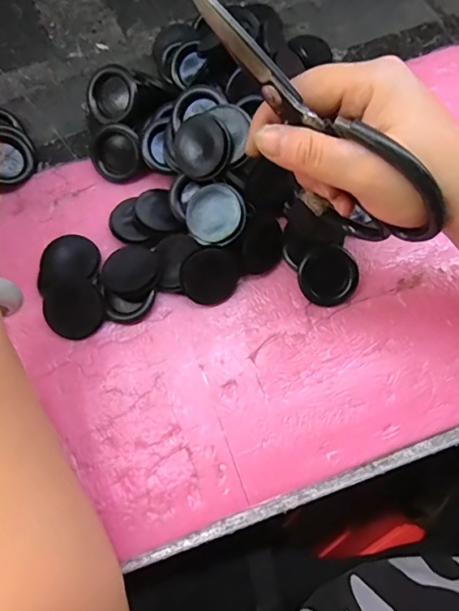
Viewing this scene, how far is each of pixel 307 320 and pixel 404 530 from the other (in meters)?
0.37

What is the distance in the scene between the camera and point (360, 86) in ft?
0.75

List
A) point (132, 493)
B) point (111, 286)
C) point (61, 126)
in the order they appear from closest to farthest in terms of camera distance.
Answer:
point (132, 493) → point (111, 286) → point (61, 126)

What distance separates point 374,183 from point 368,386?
5.92 inches

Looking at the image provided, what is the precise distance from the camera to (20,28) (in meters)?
0.41

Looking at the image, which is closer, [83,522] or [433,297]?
[83,522]

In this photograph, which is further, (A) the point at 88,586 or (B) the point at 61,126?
(B) the point at 61,126

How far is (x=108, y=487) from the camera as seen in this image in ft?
1.00

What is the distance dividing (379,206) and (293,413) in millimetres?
149

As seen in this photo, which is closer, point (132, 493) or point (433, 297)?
point (132, 493)

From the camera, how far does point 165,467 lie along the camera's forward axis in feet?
1.01

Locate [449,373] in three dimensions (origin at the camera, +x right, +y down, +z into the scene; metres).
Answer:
(0.150, 0.047, 0.324)

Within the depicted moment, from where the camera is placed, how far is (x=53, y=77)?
0.40 meters

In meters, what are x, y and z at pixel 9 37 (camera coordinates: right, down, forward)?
(-0.189, -0.230, 0.408)

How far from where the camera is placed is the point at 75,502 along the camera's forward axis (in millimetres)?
272

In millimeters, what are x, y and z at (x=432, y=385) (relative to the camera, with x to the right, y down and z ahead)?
(138, 54, 322)

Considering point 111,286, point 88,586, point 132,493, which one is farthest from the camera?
point 111,286

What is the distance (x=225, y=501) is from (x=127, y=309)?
0.14 m

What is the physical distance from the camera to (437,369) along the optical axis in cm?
32.5

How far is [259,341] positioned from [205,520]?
121 mm

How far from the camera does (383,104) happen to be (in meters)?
0.23

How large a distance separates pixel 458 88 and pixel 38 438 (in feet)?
1.34

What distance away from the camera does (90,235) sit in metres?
0.35
